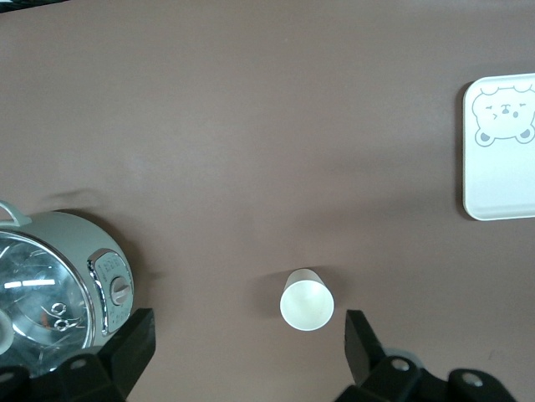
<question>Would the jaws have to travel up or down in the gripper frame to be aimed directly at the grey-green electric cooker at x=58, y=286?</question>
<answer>down</answer>
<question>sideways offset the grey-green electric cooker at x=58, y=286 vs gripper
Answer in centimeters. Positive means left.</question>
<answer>30.5</answer>
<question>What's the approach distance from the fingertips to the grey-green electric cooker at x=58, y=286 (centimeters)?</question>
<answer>30.7</answer>
